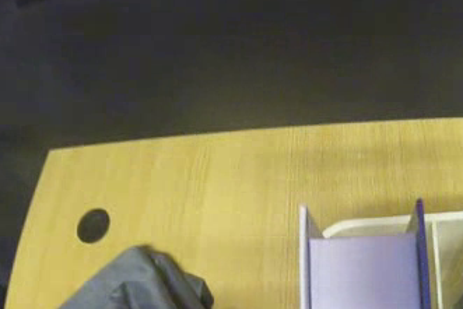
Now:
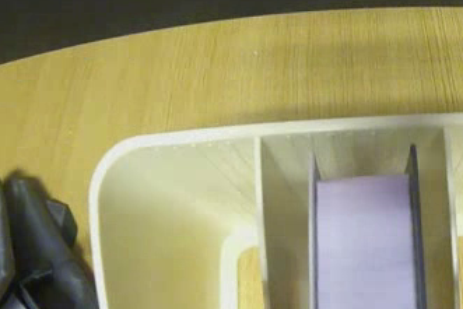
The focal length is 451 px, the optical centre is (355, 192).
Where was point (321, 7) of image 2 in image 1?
[409, 118]
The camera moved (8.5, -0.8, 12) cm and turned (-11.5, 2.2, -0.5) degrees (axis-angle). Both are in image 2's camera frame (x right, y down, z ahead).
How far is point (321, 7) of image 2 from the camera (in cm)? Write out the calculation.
Same point in image 1: (409, 118)
Lens distortion: too large to triangulate
Depth ≈ 42.5 cm
